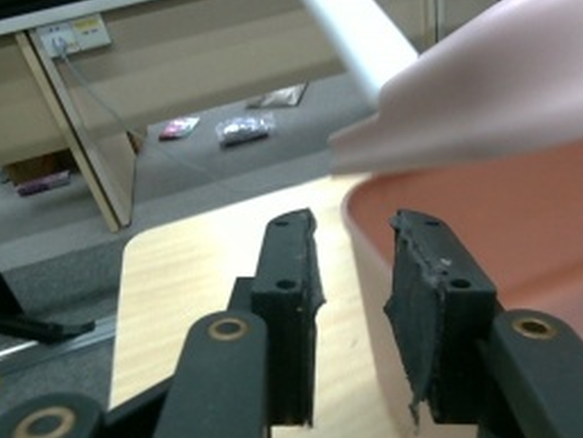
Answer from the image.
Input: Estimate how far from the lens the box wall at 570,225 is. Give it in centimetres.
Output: 26.8
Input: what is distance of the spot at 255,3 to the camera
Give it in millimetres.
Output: 1413
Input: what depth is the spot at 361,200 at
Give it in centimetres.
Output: 21.6
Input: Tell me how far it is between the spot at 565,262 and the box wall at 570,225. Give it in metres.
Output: 0.026
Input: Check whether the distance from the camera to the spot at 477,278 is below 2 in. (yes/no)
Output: No.
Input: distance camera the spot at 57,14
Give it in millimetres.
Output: 1281
